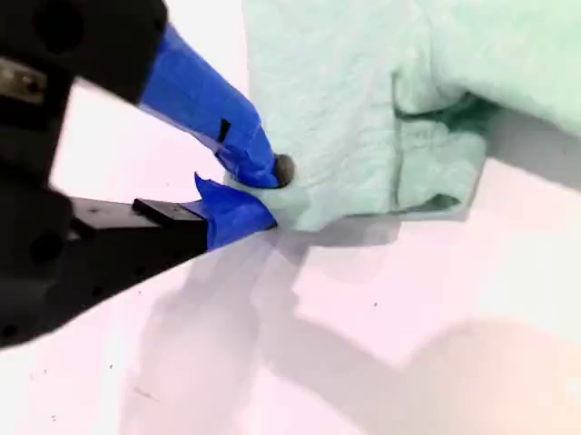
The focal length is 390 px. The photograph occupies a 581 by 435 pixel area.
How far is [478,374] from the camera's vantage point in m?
0.090

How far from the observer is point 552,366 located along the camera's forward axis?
8.2cm

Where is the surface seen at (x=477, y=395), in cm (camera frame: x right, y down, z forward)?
(3.7, 4.6, 8.9)

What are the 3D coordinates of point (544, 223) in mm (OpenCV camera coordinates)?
(55, 4, 93)

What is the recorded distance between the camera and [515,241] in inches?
3.78

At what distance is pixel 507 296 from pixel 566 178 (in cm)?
3.4

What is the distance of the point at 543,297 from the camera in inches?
3.45

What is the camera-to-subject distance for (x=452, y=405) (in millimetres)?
92

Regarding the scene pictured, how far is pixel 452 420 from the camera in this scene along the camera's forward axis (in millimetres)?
90

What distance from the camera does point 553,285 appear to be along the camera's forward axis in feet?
0.287

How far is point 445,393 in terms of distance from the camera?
0.094 metres

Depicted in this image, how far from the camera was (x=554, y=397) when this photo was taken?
80 millimetres

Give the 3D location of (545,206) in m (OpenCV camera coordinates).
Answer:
(0.056, -0.001, 0.095)
